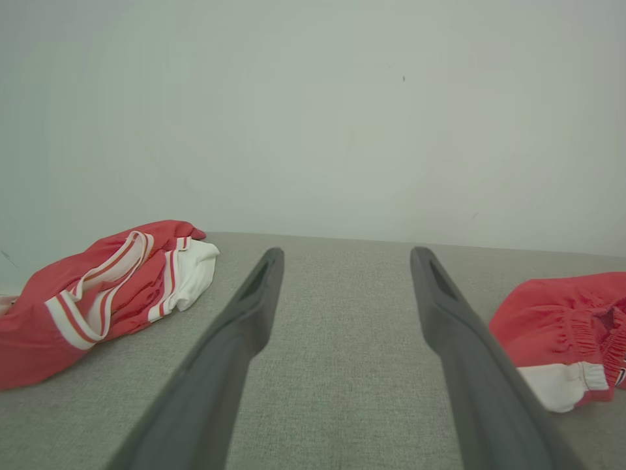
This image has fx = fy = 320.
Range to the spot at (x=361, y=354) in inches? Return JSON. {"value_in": 10.3}
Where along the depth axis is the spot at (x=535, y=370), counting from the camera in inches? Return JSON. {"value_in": 7.4}
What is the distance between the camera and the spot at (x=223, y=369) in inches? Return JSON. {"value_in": 2.6}
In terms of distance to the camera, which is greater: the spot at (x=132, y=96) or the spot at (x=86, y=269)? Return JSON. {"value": "spot at (x=132, y=96)"}
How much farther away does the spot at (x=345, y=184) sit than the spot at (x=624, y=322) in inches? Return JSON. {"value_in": 15.5}
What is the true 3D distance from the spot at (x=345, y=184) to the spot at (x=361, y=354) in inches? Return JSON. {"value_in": 16.5}
